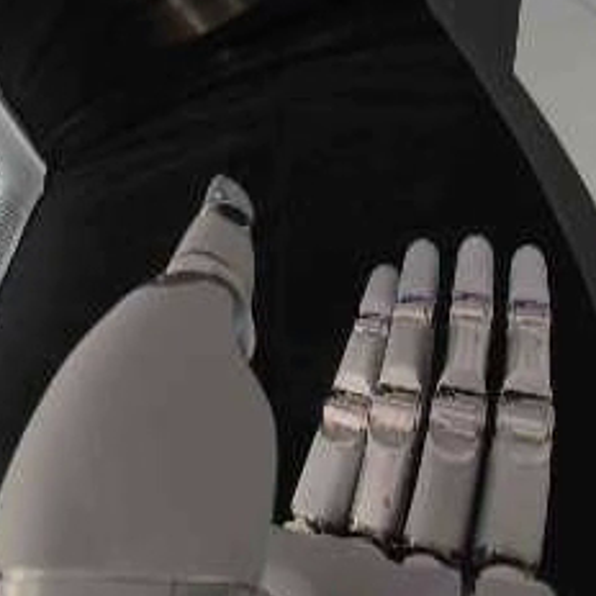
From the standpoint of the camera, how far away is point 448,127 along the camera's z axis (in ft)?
3.07

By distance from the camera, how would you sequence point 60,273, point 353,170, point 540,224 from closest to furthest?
point 540,224
point 353,170
point 60,273

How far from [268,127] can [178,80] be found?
0.53 metres

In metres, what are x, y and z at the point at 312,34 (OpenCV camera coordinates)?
(0.061, -0.800, 1.198)

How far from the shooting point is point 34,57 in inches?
47.89

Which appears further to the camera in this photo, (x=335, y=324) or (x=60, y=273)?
(x=60, y=273)

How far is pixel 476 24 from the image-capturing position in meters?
0.40

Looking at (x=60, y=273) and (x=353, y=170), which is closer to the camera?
(x=353, y=170)

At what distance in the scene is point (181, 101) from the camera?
1.38 metres

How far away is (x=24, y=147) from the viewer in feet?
4.91

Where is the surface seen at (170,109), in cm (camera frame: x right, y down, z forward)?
(-54.6, -67.1, 139.6)

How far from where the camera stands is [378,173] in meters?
0.93

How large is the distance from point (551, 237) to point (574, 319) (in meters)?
0.18

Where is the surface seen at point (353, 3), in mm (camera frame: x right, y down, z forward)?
(208, -855, 1108)

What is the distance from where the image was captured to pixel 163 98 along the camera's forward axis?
54.51 inches

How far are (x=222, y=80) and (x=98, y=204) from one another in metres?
0.65

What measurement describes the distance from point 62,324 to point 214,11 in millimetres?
1076

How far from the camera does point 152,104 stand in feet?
4.59

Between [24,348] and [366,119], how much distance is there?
1.38 metres

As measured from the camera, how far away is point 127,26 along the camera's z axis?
1.17 meters

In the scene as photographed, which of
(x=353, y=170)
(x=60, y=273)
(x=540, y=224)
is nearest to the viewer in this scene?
(x=540, y=224)

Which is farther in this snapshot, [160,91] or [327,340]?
[160,91]

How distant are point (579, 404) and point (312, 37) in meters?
1.25
